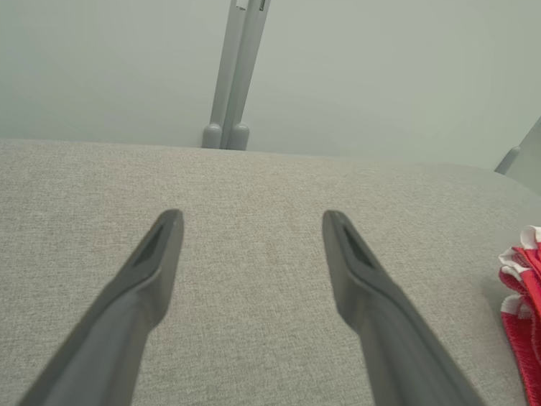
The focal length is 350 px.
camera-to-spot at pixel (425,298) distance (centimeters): 28
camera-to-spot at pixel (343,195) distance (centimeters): 37
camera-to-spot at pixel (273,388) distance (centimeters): 19
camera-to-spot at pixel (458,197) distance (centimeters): 45
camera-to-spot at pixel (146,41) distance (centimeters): 56
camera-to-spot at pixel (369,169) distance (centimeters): 46
